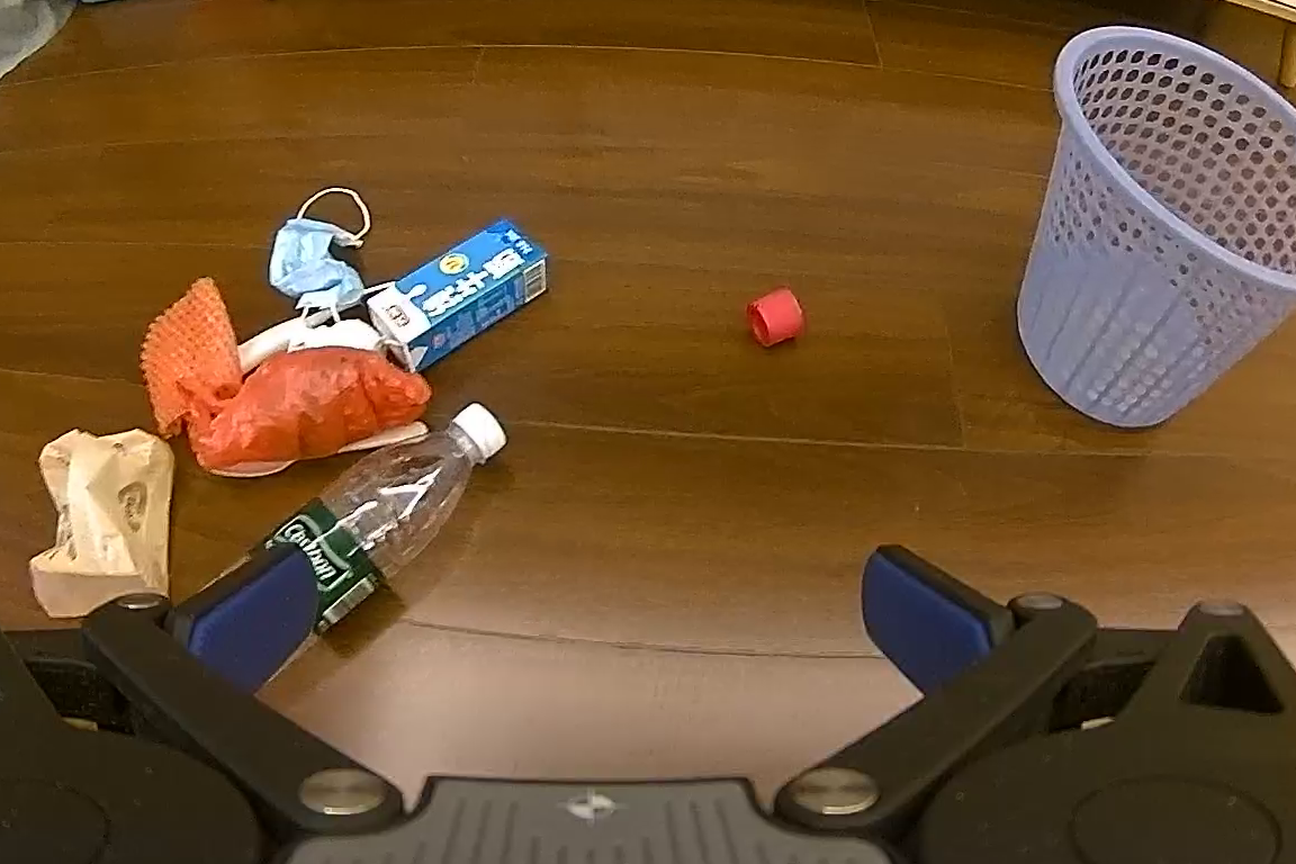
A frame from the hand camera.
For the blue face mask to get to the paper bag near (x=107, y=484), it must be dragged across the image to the left.
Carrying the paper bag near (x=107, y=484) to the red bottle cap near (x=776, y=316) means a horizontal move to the right in the frame.
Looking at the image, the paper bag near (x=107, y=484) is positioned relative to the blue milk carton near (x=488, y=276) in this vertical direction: down.
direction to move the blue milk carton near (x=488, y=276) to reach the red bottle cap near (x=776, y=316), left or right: right
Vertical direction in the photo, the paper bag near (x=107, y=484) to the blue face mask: up.
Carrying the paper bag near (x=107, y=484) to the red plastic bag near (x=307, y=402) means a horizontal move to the right in the frame.
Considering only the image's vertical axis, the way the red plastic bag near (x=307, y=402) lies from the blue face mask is down.
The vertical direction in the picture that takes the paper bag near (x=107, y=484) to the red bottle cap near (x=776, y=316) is up.
